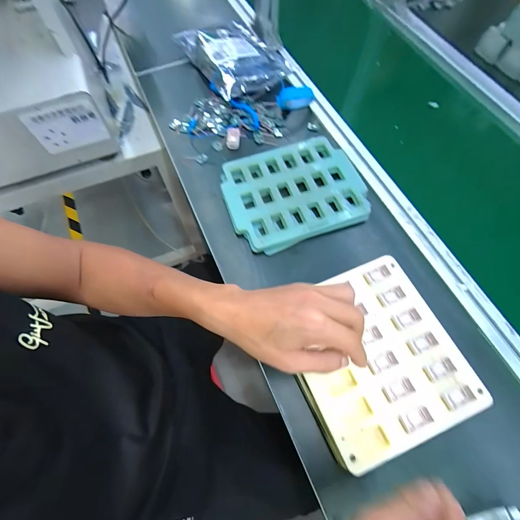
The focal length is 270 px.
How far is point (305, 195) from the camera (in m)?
0.444
